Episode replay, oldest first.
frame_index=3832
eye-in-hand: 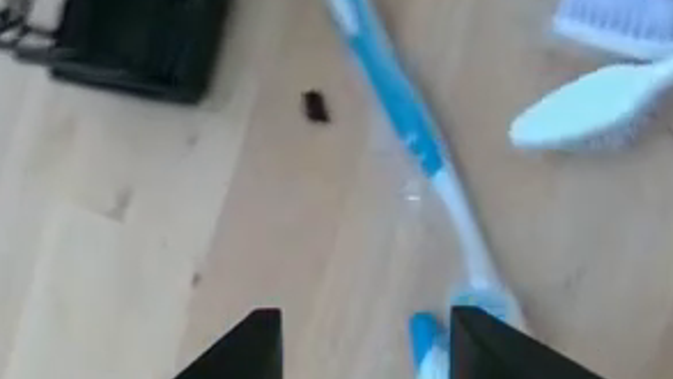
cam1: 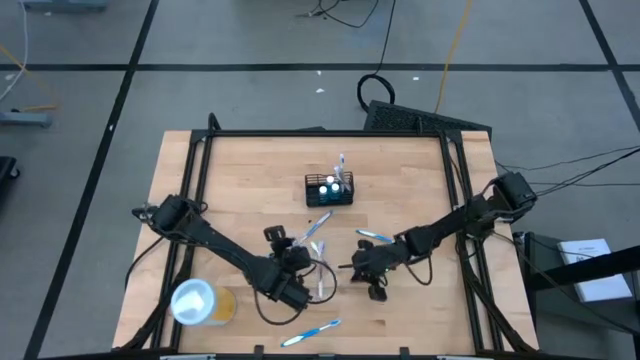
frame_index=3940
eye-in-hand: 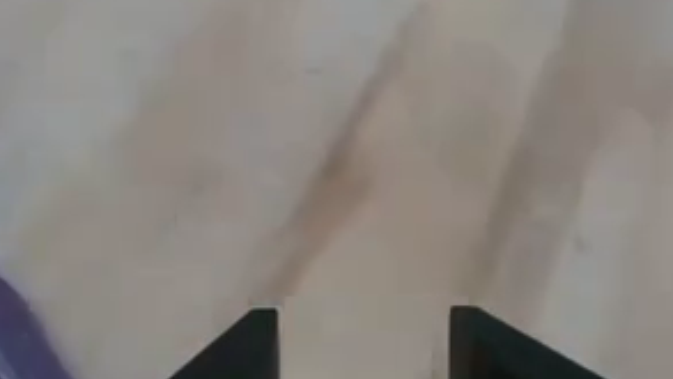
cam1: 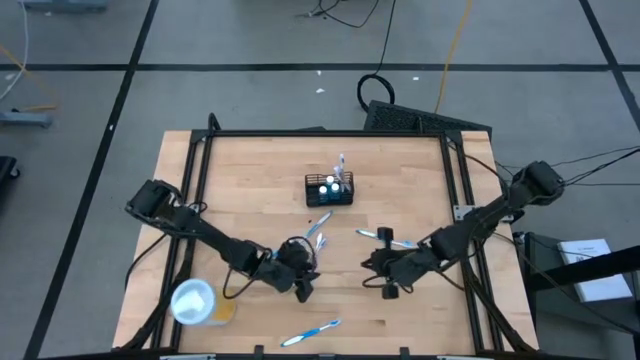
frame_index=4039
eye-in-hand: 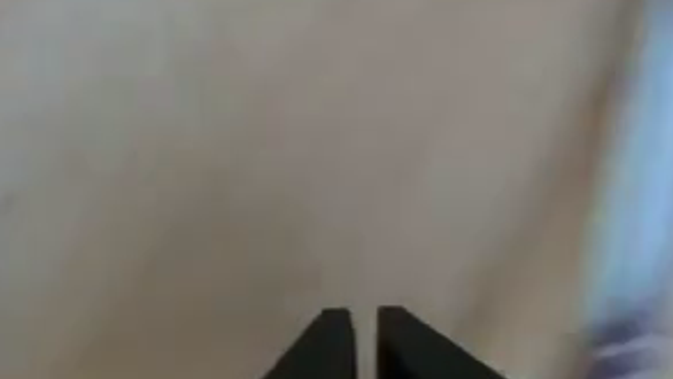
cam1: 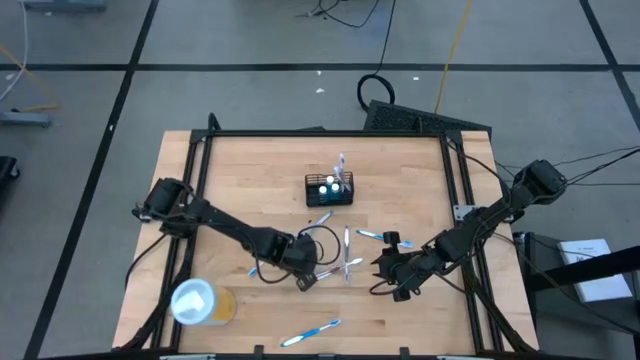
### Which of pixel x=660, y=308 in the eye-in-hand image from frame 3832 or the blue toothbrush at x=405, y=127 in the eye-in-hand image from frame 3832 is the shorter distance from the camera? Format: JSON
{"value": "pixel x=660, y=308 in the eye-in-hand image from frame 3832"}

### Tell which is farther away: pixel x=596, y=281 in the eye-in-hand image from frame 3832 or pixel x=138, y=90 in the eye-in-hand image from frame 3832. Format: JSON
{"value": "pixel x=138, y=90 in the eye-in-hand image from frame 3832"}

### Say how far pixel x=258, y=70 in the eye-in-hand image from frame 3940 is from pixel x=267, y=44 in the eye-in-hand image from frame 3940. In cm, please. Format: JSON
{"value_cm": 0.9}

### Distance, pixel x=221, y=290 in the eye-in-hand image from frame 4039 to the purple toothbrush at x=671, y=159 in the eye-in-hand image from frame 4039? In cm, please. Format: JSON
{"value_cm": 7.8}

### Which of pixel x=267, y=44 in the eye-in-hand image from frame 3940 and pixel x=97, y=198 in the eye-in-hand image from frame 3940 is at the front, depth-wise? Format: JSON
{"value": "pixel x=97, y=198 in the eye-in-hand image from frame 3940"}

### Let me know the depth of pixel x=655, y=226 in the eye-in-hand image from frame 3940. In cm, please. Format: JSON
{"value_cm": 24.2}

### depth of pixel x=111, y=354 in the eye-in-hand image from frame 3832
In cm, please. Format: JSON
{"value_cm": 27.9}

